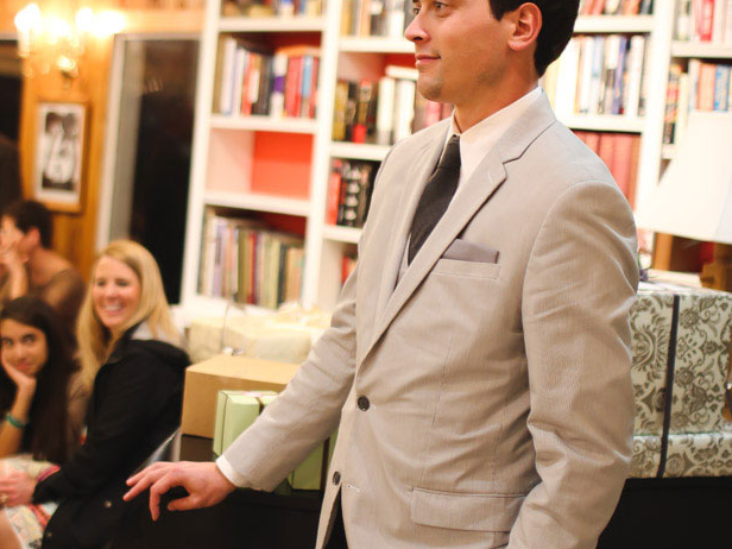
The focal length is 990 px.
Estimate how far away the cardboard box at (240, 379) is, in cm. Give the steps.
Endpoints: (186, 435), (293, 363)
Actual span ≈ 26.7 cm
Span in the image = √((293 − 186)² + (435 − 363)²) = 129 px
Depth = focal length × actual span ÷ span in the image = 990 × 26.7 ÷ 129 = 204.9 cm
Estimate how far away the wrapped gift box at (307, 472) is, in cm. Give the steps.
Endpoints: (216, 408), (327, 467)
Actual span ≈ 24.3 cm
Span in the image = √((327 − 216)² + (467 − 408)²) = 126 px
Depth = focal length × actual span ÷ span in the image = 990 × 24.3 ÷ 126 = 190.9 cm
